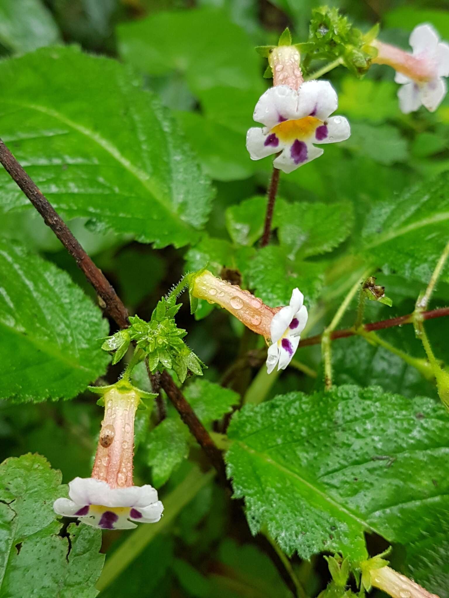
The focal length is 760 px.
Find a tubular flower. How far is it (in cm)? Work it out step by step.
Position in the image: (113, 474)
Edges: (106, 528), (122, 390)
Apparent size = √((122 − 106)² + (528 − 390)²) = 139 px
Actual size ≈ 3.1 cm
Depth = focal length × actual size / apparent size = 760 × 3.1 / 139 = 16.9 cm
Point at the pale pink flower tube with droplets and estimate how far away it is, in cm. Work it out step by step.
Position in the image: (116, 439)
Edges: (111, 487), (122, 391)
Apparent size = √((122 − 111)² + (487 − 391)²) = 97 px
Actual size ≈ 2.2 cm
Depth = focal length × actual size / apparent size = 760 × 2.2 / 97 = 17.2 cm
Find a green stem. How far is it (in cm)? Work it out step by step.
Position in the image: (153, 528)
Edges: (97, 589), (210, 470)
Apparent size = √((210 − 97)² + (589 − 470)²) = 164 px
Actual size ≈ 5.1 cm
Depth = focal length × actual size / apparent size = 760 × 5.1 / 164 = 23.6 cm
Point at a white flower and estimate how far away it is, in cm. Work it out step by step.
Position in the image: (109, 504)
Edges: (55, 500), (162, 509)
Apparent size = √((162 − 55)² + (509 − 500)²) = 107 px
Actual size ≈ 2.3 cm
Depth = focal length × actual size / apparent size = 760 × 2.3 / 107 = 16.3 cm
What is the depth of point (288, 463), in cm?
20.4
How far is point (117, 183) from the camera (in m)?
0.237
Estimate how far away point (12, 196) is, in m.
0.223
